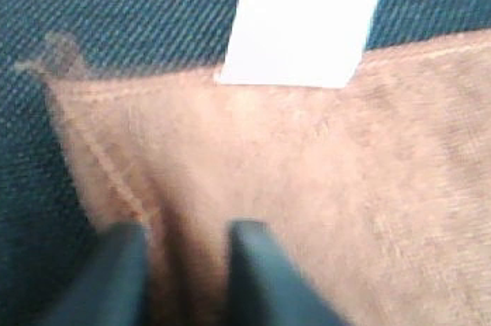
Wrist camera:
Query: Please state the horizontal and vertical adjustment that aligns the gripper's axis with the tag. Round it.
Result: right by 3 cm / up by 3 cm
Query: sideways move needed to align with the towel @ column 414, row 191? Round it.
Result: right by 5 cm
Query: remaining gripper advance to the tag? Round it.
Result: 7 cm
Query: Distance from the jaw tips to the towel along the approach axis? Round it.
Result: 3 cm
